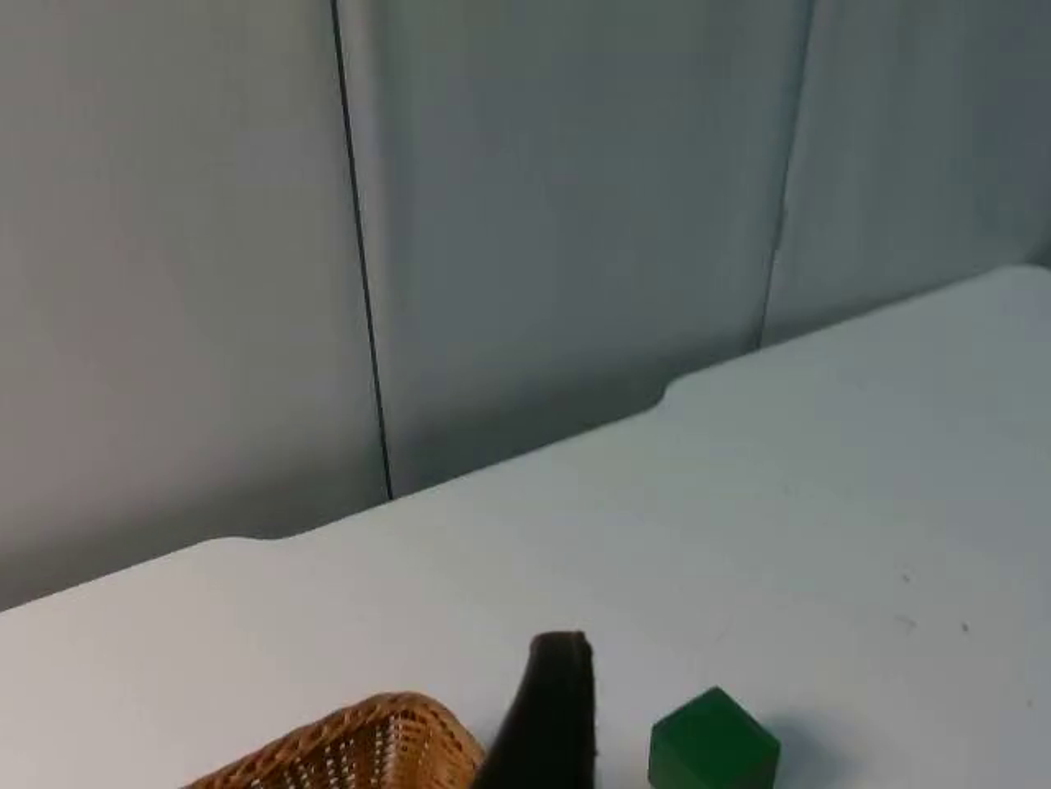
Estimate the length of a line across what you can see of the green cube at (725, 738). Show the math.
Real size ≈ 6.5 cm
Opposite edges: (651, 738), (775, 738)
Size in pixels = 775 - 651 = 124 px
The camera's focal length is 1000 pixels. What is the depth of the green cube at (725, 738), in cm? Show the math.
Distance from the camera = focal length · real size / size in pixels = 1000 · 6.5 / 124 = 52.4 cm
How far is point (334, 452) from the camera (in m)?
0.82
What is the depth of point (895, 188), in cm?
99.0
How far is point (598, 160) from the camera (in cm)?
79.8
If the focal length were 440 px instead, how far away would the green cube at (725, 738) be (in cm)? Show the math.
Distance from the camera = focal length · real size / size in pixels = 440 · 6.5 / 124 = 23.1 cm
